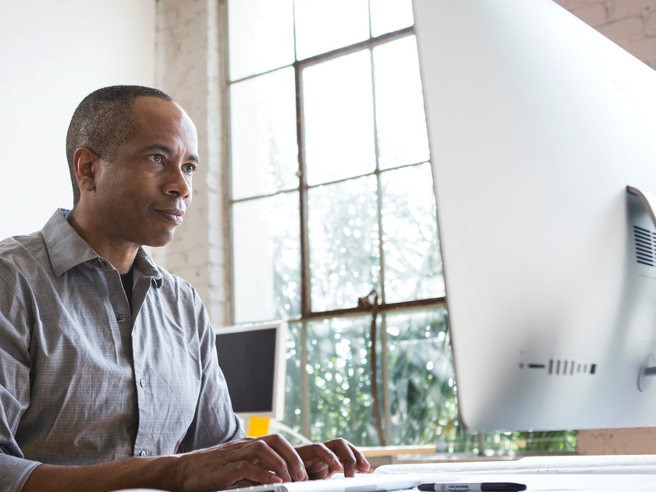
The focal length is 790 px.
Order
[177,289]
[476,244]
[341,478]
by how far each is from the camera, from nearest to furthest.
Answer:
[476,244], [341,478], [177,289]

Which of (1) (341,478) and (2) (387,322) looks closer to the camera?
(1) (341,478)

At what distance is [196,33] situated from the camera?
3.78m

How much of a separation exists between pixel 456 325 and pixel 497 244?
88 mm

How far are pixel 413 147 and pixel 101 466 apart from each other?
2.57 m

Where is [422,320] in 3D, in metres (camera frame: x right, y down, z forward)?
(0.37, 0.29, 3.17)

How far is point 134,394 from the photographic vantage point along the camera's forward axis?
1.21 meters

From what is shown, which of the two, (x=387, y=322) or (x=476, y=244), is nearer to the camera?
(x=476, y=244)

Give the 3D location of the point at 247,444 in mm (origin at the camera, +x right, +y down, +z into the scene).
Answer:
(-82, 202, 798)

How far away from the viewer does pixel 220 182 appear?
3696 millimetres

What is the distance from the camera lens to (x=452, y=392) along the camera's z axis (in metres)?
3.09

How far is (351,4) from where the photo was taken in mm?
3587

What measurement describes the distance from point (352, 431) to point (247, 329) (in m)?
0.90

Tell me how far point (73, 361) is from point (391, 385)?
2182 mm

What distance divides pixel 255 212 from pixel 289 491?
302cm

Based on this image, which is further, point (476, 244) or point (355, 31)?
point (355, 31)

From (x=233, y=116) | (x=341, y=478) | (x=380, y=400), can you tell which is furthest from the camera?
(x=233, y=116)

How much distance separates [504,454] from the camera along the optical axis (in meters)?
2.92

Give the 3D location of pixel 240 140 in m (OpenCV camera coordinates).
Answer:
(-0.42, -0.50, 3.74)

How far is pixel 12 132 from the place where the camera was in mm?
3079

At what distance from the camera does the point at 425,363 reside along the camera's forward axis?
10.3ft

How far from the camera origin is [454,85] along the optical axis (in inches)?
26.1

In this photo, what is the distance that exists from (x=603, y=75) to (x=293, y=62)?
9.58ft
